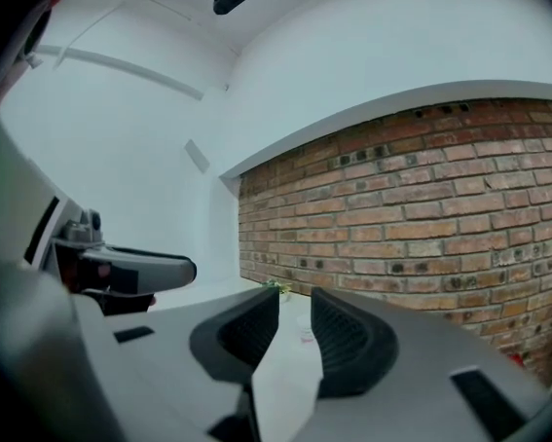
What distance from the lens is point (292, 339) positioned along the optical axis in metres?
0.34

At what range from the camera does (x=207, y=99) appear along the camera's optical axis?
960 millimetres

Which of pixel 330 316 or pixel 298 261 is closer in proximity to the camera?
pixel 330 316

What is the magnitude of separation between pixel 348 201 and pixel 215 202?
0.77 meters

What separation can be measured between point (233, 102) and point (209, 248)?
1.07 m

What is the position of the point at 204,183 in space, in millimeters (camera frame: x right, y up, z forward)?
(-482, 247, 933)

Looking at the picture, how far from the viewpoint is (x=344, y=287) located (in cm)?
48.6

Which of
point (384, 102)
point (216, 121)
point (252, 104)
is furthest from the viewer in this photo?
point (216, 121)

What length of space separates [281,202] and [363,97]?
555 millimetres

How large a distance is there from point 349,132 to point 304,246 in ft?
1.71

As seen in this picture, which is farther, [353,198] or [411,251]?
[353,198]

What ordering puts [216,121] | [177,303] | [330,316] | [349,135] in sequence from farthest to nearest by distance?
[216,121]
[177,303]
[349,135]
[330,316]

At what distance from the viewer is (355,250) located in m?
0.47

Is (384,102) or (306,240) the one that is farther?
(306,240)

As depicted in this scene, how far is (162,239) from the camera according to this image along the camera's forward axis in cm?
78.0

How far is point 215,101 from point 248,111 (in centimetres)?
56.9

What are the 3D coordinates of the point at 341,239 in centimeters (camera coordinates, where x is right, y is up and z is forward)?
(24.1, -7.3, 51.0)

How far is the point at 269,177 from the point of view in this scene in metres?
0.81

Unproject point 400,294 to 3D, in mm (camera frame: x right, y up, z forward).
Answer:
(394, -246, 348)

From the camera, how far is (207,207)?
0.86 metres

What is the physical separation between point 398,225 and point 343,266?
24.3 centimetres

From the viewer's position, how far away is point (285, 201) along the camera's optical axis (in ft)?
2.33

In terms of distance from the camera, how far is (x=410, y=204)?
349 mm
